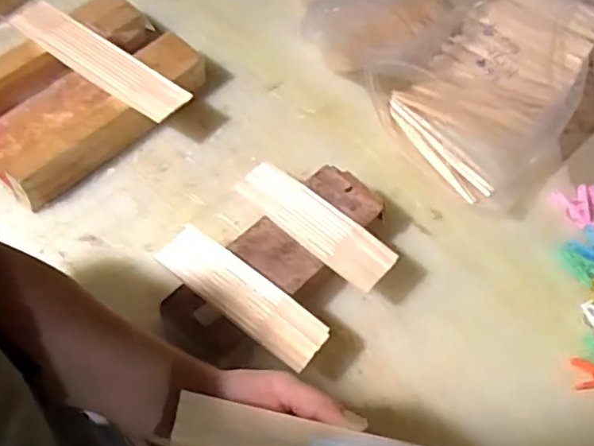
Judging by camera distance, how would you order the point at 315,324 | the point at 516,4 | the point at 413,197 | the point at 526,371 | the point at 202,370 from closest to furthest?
the point at 202,370, the point at 315,324, the point at 526,371, the point at 413,197, the point at 516,4

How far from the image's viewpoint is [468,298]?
0.677 meters

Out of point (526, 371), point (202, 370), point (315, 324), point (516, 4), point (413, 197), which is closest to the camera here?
point (202, 370)

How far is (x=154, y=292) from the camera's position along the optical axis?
0.637 metres

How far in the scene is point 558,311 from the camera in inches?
26.62

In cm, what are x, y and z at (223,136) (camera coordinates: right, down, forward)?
(-9.4, -10.9, 75.8)

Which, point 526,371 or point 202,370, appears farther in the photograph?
point 526,371

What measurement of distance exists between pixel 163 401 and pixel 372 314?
0.311 m

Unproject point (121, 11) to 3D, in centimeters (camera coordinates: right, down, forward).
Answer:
(-22.7, -27.3, 76.8)

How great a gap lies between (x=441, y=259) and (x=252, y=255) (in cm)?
22.6

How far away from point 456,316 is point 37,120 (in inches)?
21.56

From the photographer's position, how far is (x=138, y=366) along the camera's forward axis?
397 millimetres

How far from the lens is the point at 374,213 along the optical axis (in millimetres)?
652

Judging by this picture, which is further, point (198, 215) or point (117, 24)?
point (117, 24)

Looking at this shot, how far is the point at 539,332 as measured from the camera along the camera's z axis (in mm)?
664

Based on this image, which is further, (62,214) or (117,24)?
(117,24)

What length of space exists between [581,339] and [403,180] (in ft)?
0.859

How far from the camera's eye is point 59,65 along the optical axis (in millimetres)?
726

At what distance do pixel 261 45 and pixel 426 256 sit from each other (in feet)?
1.255

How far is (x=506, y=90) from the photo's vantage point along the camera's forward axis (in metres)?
0.821

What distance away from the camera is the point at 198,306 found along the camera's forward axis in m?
0.564

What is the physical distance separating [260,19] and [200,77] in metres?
0.191

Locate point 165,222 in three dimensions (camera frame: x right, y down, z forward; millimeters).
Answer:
(-150, -1, 673)
